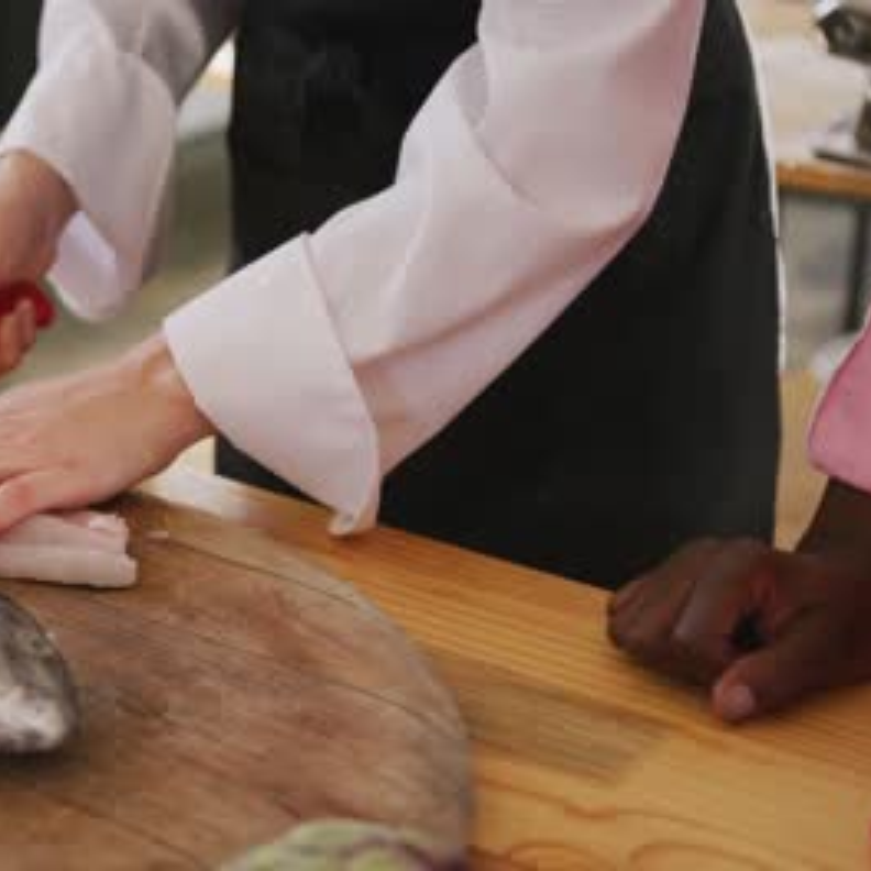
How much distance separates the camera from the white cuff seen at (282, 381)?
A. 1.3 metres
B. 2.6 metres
A
